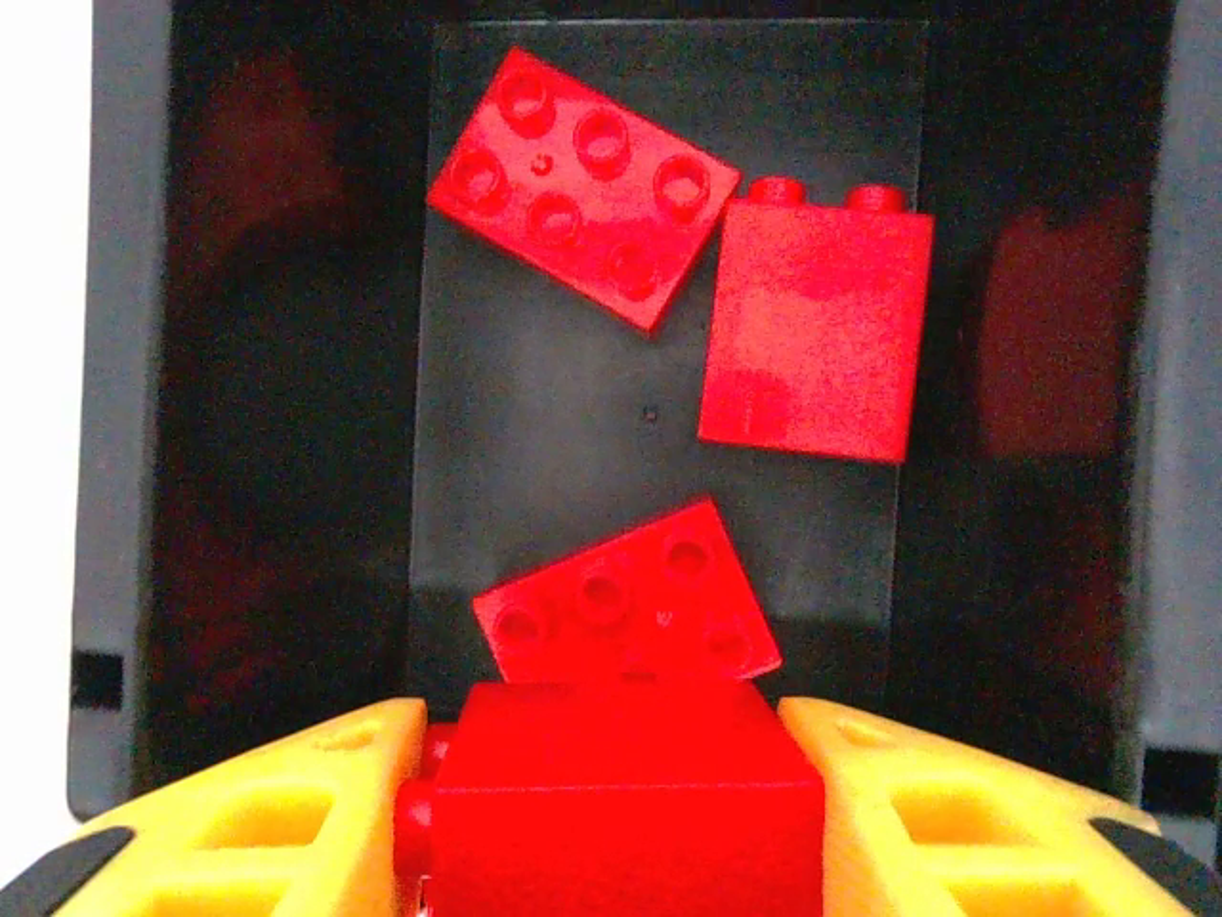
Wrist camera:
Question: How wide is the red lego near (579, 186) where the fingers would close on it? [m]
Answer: 0.031m

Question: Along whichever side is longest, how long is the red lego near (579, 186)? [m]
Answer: 0.047m

